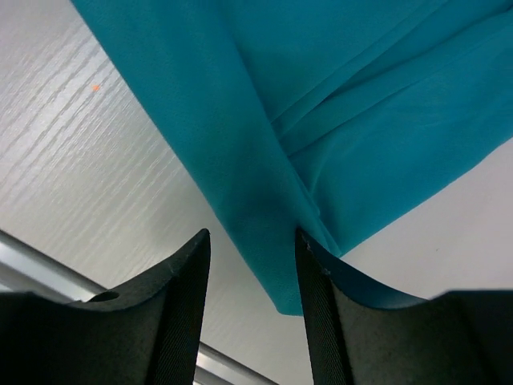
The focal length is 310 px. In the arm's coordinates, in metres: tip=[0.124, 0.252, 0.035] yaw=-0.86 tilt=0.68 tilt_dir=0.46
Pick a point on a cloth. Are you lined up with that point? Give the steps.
Cloth: pixel (319, 116)
Going straight down, the gripper lands at: (244, 224)
Offset right in the picture: about 0.043 m
Offset up in the picture: about 0.056 m
Picture right, in the arm's axes = (cos(yaw), sin(yaw)) = (cos(-0.86), sin(-0.86)) = (0.652, -0.758)
Picture up, in the arm's axes = (-sin(yaw), cos(yaw)) = (0.758, 0.652)
Move = offset right * picture right + offset up * picture up = 0.043 * (0.652, -0.758) + 0.056 * (0.758, 0.652) = (0.070, 0.004) m
New position = tip + move = (0.124, 0.252) + (0.070, 0.004) = (0.194, 0.256) m
Length of the move = sqrt(0.070^2 + 0.004^2) = 0.070 m
Lined up (within 0.02 m)? 0.070 >= 0.02, so no
